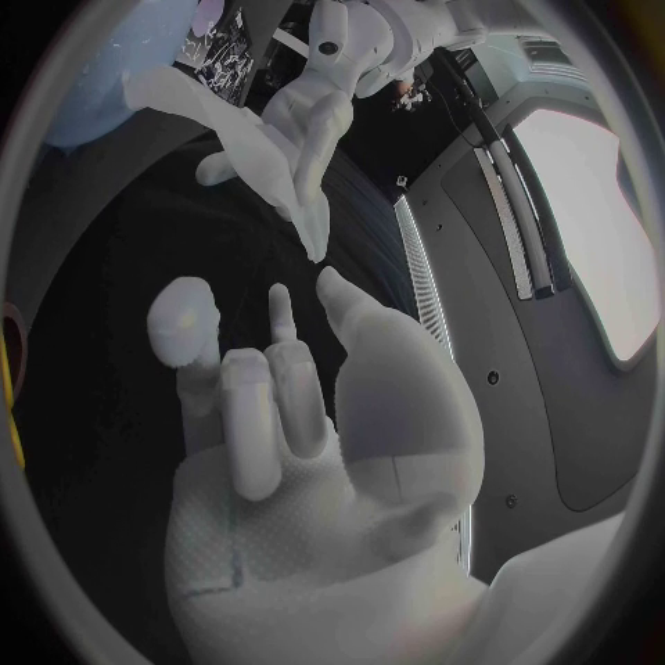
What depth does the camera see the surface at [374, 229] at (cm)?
around 154.4 centimeters
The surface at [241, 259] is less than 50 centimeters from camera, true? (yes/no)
no
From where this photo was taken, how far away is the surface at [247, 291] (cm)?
around 65.1 centimeters
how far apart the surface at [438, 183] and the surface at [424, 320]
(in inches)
around 66.3 inches
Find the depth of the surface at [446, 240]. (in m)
around 1.615 meters
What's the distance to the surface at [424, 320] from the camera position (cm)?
around 145.9 centimeters
